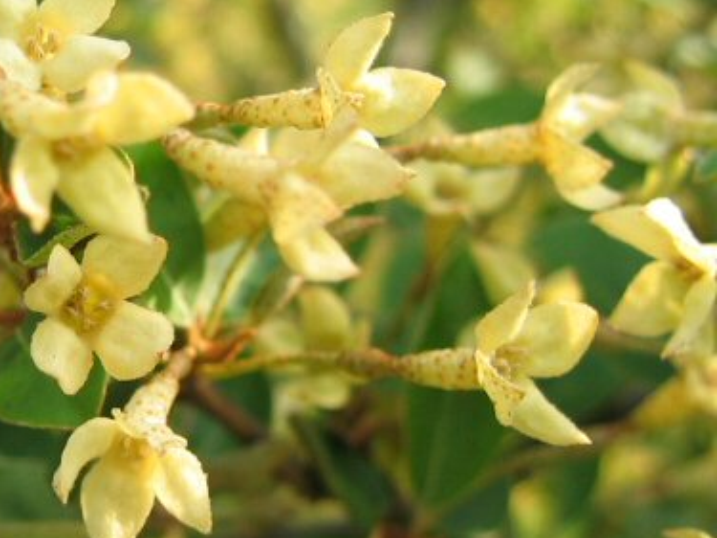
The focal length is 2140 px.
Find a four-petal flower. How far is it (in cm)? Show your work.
Pixel: (98, 313)
Opposite edges: (60, 385), (153, 236)
Size in the image = √((153 - 60)² + (385 - 236)²) = 176 px
True size ≈ 1.2 cm
Distance from the camera = focal length × true size / size in the image = 2140 × 1.2 / 176 = 14.6 cm
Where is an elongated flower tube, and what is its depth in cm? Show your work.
Pixel: (299, 186)
Opposite edges: (169, 154), (396, 194)
Size in the image = √((396 - 169)² + (194 - 154)²) = 230 px
True size ≈ 1.5 cm
Distance from the camera = focal length × true size / size in the image = 2140 × 1.5 / 230 = 14.0 cm
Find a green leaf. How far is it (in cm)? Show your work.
Pixel: (173, 230)
Opposite edges: (155, 144), (188, 322)
Size in the image = √((188 - 155)² + (322 - 144)²) = 181 px
True size ≈ 1.4 cm
Distance from the camera = focal length × true size / size in the image = 2140 × 1.4 / 181 = 16.6 cm
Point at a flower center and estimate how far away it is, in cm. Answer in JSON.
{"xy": [88, 307], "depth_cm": 14.4}
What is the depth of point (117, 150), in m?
0.137
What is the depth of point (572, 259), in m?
0.199
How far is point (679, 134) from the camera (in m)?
0.180
